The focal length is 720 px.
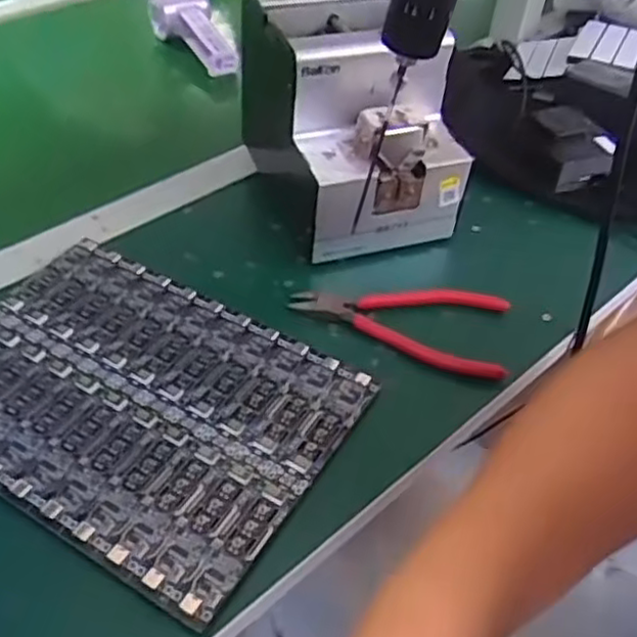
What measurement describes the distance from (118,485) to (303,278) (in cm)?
21.7

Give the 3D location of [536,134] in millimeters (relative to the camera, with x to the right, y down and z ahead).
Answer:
(188, -159, 625)

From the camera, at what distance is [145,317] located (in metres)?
0.49

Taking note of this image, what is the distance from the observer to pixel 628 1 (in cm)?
82.0

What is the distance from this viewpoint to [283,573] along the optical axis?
1.226ft

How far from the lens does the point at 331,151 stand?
51.9 centimetres

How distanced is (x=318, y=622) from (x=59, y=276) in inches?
12.53

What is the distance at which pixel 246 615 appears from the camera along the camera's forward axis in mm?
358

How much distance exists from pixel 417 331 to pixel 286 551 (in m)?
0.21

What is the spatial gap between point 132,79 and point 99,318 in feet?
2.81

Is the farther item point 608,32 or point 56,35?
point 56,35

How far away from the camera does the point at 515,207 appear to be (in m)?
0.62

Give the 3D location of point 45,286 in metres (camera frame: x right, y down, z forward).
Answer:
(-0.196, -0.023, 0.508)

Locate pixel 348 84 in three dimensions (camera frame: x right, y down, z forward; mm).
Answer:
(21, -167, 512)

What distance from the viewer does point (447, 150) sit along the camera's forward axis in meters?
0.54

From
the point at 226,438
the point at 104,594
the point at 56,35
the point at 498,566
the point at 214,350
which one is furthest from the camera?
the point at 56,35

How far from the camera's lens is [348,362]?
475mm

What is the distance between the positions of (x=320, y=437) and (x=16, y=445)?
17.7 centimetres

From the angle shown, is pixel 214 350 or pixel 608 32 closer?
pixel 214 350

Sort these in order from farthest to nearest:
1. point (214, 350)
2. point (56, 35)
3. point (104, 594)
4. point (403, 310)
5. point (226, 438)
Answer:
point (56, 35) > point (403, 310) > point (214, 350) > point (226, 438) > point (104, 594)

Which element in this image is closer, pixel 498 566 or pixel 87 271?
pixel 498 566

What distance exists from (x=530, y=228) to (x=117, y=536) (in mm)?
410

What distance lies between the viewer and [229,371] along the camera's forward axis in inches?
18.17
